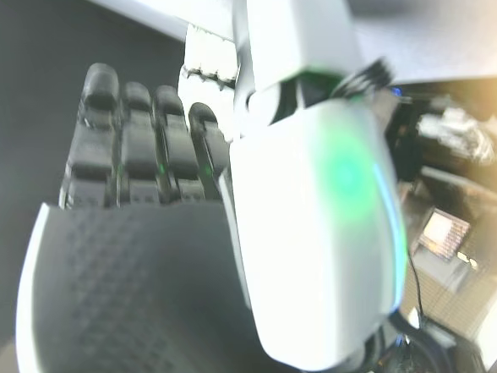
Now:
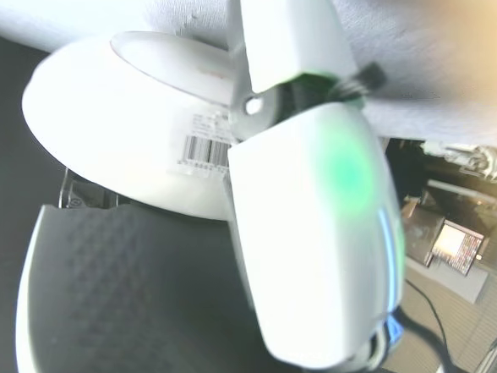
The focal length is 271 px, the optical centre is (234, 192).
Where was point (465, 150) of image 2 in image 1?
[458, 132]
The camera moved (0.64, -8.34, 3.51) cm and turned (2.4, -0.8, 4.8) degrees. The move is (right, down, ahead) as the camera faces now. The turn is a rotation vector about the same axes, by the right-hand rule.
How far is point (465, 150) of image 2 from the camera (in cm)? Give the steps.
Same point in image 1: (458, 132)
Lens distortion: too large to triangulate
Depth: about 71.1 cm
